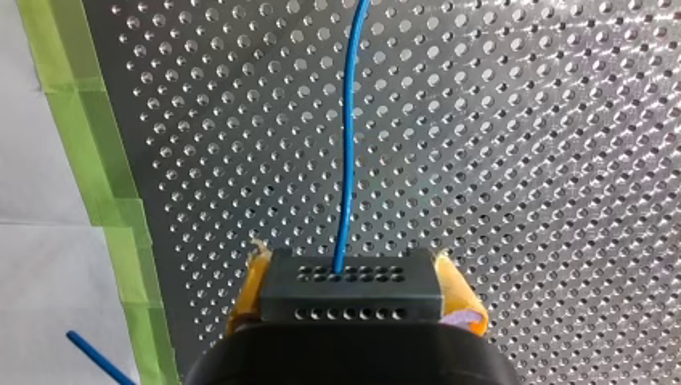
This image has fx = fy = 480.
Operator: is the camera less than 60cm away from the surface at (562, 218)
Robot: yep
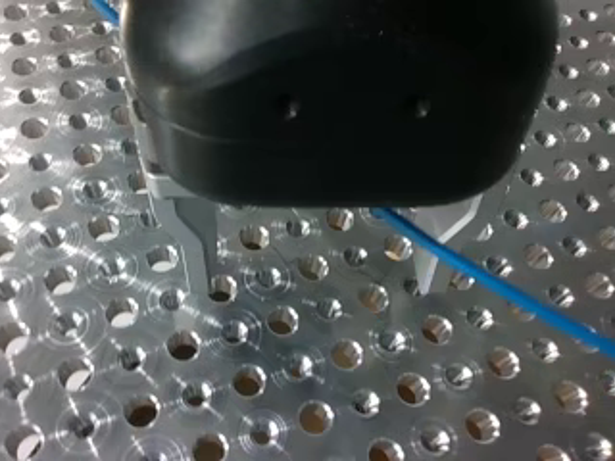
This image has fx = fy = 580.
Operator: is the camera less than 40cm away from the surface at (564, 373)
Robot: yep
